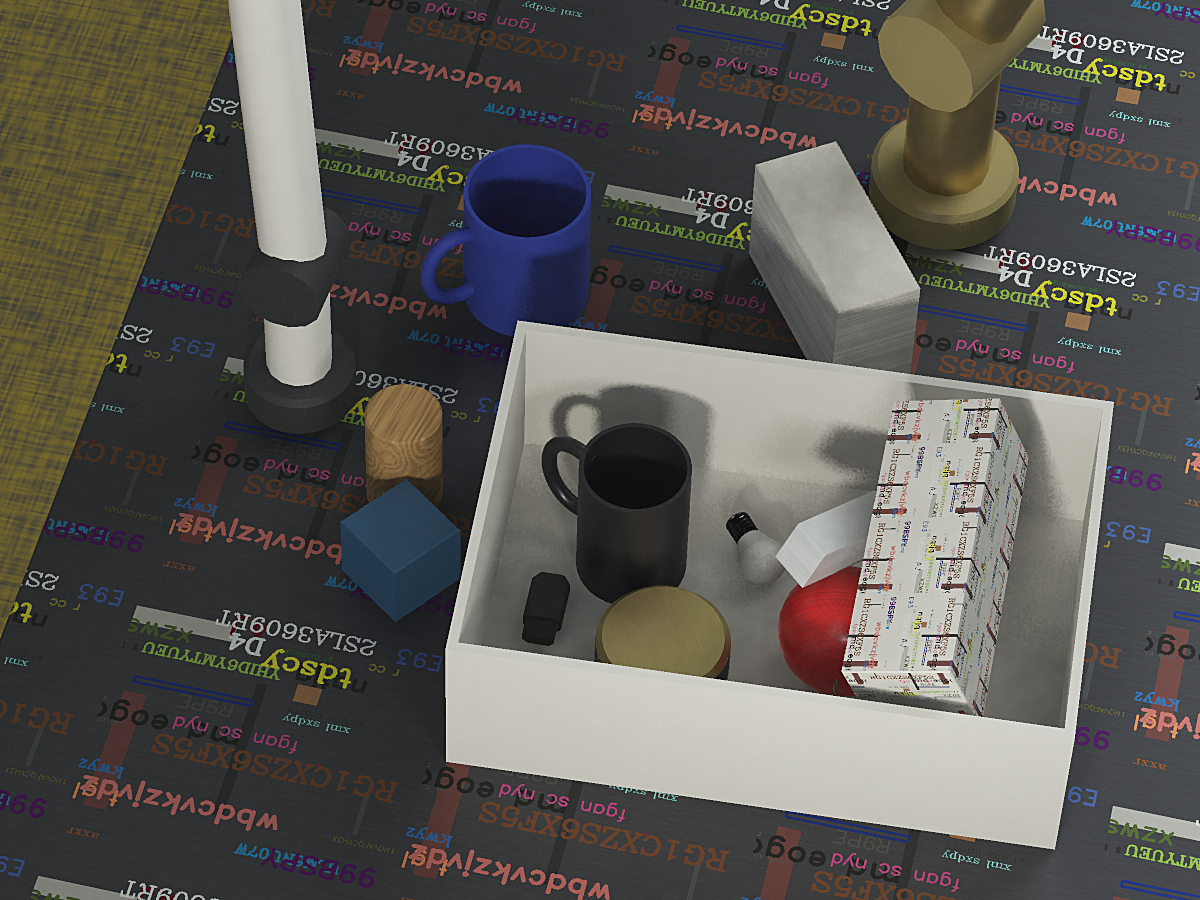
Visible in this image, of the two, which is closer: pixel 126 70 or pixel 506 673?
pixel 506 673

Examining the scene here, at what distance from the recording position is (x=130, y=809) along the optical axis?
9.526ft

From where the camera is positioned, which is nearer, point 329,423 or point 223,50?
point 329,423

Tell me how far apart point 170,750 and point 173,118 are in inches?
65.15

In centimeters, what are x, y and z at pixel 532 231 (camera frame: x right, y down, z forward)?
(-4.5, -14.7, 317.8)

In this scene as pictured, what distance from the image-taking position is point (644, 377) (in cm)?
300.8

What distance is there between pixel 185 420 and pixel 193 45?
152.0 centimetres

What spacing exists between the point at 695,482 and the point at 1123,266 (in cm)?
34.9

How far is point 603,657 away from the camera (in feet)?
9.638

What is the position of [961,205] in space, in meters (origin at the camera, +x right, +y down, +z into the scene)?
(0.243, -0.165, 3.174)

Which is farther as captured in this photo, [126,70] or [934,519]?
[126,70]

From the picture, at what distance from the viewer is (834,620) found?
2.904m

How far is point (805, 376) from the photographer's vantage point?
298.2cm

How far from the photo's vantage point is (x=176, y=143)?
4482mm

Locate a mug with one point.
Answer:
(520, 240)

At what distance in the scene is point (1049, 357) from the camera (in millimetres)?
3140

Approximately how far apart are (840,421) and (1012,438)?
0.451ft

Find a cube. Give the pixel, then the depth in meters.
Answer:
(401, 549), 2.963 meters

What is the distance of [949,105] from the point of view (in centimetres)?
308.2
